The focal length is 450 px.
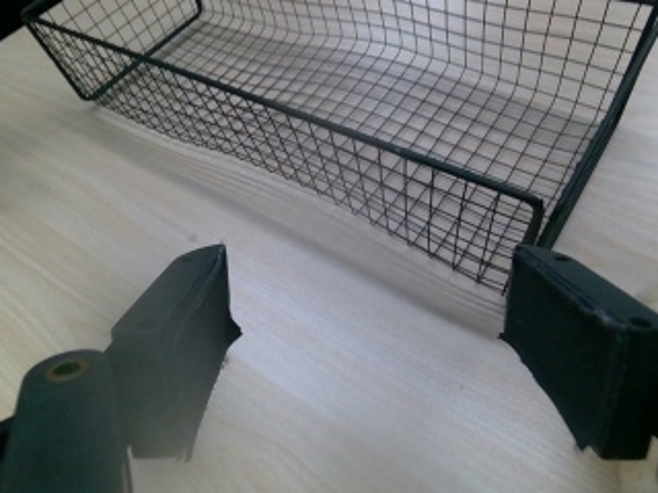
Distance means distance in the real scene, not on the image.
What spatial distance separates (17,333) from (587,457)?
291 mm

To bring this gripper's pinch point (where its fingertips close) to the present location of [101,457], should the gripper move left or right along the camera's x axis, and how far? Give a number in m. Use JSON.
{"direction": "left", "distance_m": 0.034}

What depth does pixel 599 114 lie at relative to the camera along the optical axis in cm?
26.8

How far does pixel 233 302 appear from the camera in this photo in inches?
9.40

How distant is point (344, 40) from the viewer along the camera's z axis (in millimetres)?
358

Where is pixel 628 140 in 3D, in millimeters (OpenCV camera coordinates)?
(172, -61, 255)

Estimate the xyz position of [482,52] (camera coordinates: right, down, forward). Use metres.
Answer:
(0.106, -0.135, 0.309)

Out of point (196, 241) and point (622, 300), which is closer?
point (622, 300)

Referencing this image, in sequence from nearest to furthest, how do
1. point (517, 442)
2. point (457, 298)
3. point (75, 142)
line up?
point (517, 442) < point (457, 298) < point (75, 142)

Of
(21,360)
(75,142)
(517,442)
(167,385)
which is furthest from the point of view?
(75,142)

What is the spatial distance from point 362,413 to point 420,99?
0.209m

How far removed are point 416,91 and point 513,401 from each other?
0.211 m

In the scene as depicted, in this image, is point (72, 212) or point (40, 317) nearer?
point (40, 317)

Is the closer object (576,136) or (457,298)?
(457,298)

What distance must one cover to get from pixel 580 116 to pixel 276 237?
0.649 ft

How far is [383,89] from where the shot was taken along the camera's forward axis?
316 millimetres

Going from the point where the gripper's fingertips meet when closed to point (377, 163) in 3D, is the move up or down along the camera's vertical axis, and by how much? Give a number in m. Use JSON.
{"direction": "up", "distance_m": 0.055}

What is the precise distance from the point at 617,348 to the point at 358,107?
0.269 meters

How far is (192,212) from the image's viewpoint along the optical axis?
0.925 feet

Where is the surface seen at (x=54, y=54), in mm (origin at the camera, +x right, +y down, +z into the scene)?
(-212, -149, 343)

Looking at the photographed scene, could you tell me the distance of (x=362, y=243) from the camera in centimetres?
24.6

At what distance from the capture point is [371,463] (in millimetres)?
183

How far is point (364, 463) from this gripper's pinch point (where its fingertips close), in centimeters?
11.0

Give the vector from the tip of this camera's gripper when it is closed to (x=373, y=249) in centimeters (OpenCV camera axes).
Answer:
(1.5, -0.5, 13.1)

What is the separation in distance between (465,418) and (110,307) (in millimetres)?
195

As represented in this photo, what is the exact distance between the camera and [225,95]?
35.0cm

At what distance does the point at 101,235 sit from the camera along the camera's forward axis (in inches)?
11.21
